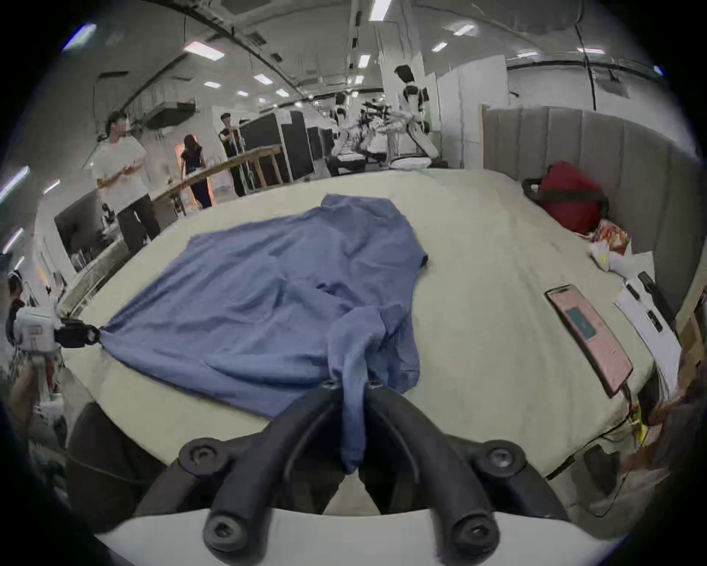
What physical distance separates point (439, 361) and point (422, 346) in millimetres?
23

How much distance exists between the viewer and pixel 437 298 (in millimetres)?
235

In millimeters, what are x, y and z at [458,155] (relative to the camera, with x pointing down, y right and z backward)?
(-2002, 1647, -2610)

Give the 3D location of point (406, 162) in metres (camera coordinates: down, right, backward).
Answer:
(-1.373, 0.600, -2.075)

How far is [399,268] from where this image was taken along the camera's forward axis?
28.2 centimetres

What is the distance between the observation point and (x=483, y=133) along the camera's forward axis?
760 millimetres

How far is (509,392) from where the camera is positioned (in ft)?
0.44

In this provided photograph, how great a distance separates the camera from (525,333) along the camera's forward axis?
0.17 m

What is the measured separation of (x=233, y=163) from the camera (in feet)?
4.89

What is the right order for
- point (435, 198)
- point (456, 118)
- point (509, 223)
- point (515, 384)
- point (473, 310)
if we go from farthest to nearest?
point (456, 118)
point (435, 198)
point (509, 223)
point (473, 310)
point (515, 384)

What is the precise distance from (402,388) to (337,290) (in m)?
0.15

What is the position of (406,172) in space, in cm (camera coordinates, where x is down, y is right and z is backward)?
(-52.5, 24.9, -87.8)

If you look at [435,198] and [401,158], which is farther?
[401,158]

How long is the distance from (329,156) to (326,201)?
355.3cm

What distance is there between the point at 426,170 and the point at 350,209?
71.3 centimetres

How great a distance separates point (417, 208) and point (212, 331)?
1.565 ft

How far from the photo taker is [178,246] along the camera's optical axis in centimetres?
57.9

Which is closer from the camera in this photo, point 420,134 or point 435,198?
point 435,198

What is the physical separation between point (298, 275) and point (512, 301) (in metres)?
0.29

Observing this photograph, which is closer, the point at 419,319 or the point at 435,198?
the point at 419,319

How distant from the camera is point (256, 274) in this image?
31.7 centimetres

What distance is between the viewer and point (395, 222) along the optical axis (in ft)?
1.26

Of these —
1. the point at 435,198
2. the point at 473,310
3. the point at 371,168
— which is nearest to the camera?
the point at 473,310
